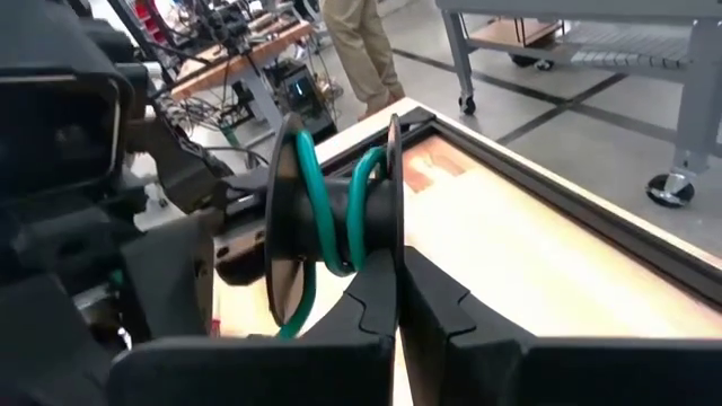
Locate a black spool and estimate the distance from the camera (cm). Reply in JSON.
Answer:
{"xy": [339, 214], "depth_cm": 10.9}

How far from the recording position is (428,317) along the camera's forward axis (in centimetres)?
7.0

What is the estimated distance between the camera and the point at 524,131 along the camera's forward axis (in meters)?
1.839

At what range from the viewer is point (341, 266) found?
0.362 ft

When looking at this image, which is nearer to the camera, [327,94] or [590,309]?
[590,309]

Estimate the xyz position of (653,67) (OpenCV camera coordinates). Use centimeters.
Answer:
(87.5, -39.4, 107.8)

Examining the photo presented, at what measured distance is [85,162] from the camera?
11.7 centimetres

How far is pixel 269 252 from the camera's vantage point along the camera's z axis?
0.095 meters

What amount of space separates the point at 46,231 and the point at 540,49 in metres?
1.743

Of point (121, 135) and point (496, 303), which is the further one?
point (496, 303)

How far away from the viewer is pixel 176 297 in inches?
4.51

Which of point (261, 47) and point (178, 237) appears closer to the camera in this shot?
point (178, 237)

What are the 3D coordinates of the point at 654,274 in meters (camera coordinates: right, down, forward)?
(0.250, 0.064, 0.307)

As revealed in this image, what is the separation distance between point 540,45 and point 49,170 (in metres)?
1.797

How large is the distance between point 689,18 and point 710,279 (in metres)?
0.965

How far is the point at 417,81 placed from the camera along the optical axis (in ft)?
9.322

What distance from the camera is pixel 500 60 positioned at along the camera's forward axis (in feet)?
8.436

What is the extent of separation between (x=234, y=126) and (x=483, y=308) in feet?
10.731
